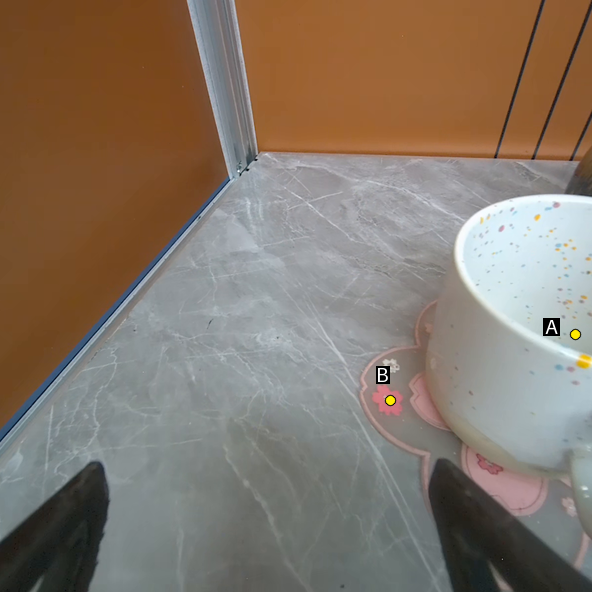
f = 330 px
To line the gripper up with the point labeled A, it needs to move 6.4 inches right.
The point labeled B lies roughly 4.9 inches from the fingertips.
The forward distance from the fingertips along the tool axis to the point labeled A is 3.3 inches.
